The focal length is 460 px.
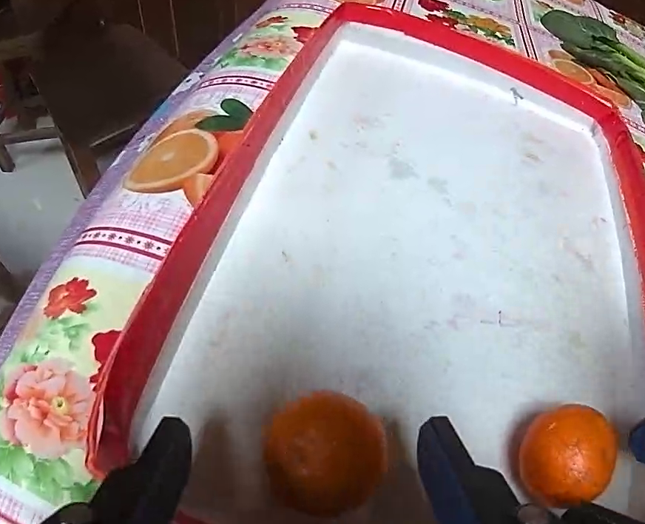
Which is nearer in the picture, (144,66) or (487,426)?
(487,426)

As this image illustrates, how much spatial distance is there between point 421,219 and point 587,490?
13.2 cm

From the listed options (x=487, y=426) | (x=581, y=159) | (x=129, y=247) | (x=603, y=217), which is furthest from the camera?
(x=581, y=159)

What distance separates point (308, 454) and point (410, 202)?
13.1 cm

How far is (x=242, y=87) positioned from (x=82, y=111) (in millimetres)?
608

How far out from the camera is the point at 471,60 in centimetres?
27.3

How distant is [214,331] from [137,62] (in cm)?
82.3

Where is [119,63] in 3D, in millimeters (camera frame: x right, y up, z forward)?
(-398, 408, 786)

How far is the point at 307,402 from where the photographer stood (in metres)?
0.121

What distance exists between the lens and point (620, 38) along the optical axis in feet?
1.395

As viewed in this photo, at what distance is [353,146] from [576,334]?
5.49 inches

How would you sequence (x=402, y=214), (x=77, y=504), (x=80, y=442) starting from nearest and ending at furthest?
(x=77, y=504), (x=80, y=442), (x=402, y=214)

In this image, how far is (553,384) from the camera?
0.532ft

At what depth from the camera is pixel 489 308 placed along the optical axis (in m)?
0.179

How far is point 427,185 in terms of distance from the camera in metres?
0.215

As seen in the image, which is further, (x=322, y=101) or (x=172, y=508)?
(x=322, y=101)

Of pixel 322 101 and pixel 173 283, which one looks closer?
pixel 173 283

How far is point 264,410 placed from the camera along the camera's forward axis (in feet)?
0.476

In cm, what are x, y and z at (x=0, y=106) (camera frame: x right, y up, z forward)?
(-109.1, 56.8, 121.4)

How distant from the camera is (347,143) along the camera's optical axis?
0.225 meters

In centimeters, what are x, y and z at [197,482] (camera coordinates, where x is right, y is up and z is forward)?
(-4.0, -7.0, 12.9)

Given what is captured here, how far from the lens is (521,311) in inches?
7.09

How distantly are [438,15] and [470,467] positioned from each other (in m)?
0.378
